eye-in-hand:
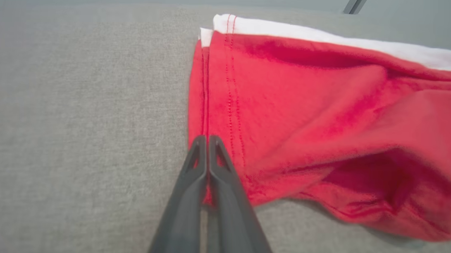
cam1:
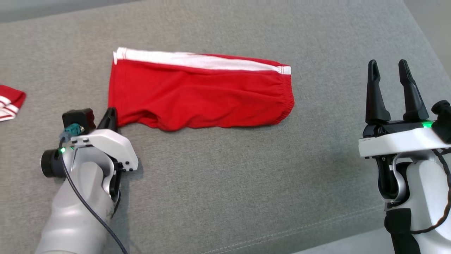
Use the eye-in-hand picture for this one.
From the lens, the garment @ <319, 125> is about 12 cm away.
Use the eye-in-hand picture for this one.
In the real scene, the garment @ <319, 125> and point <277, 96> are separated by 3 cm, point to point.
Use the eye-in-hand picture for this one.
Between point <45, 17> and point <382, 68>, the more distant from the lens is point <45, 17>.
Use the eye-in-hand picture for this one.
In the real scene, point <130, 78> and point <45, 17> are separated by 14 cm, point to point.
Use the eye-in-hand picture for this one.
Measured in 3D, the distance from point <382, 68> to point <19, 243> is 24 cm.
